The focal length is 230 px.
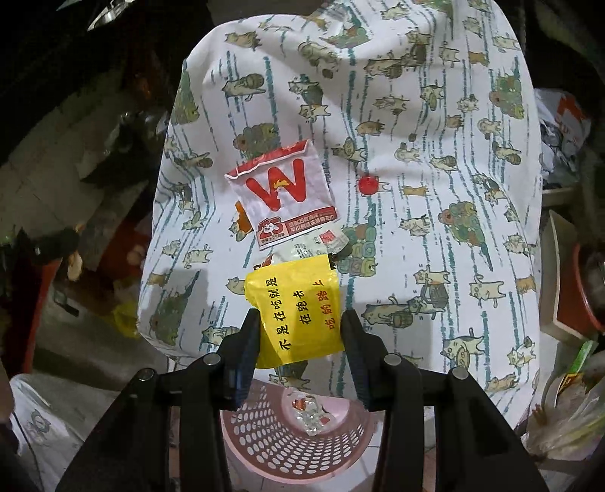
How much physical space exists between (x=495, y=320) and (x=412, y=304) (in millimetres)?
103

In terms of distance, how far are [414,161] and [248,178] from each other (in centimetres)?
23.6

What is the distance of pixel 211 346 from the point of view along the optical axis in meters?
0.23

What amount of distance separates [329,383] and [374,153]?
0.29m

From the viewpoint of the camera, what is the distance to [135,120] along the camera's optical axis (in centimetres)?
36.6

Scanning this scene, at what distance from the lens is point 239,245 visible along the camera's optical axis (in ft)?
1.02

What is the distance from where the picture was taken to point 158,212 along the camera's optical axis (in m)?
0.39

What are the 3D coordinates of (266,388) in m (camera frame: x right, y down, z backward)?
(-0.077, 0.290, -0.443)

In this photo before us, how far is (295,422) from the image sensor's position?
430 mm

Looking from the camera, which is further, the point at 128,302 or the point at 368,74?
the point at 128,302

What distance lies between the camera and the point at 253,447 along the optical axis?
0.28 m

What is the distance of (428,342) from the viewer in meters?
0.19

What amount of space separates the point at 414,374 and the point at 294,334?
69mm

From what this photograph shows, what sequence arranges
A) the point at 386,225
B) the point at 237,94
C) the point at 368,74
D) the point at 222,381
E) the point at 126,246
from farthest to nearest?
1. the point at 126,246
2. the point at 386,225
3. the point at 237,94
4. the point at 368,74
5. the point at 222,381

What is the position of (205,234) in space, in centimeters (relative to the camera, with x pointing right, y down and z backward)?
(-15.0, -3.2, -33.8)

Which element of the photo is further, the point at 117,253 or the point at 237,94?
the point at 117,253

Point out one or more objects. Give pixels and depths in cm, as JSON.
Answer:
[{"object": "pink basket", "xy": [264, 446], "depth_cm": 30.4}, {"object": "yellow packet", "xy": [297, 309], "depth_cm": 12.4}, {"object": "cloth", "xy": [435, 114], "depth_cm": 24.0}]

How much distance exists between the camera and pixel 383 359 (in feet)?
0.25
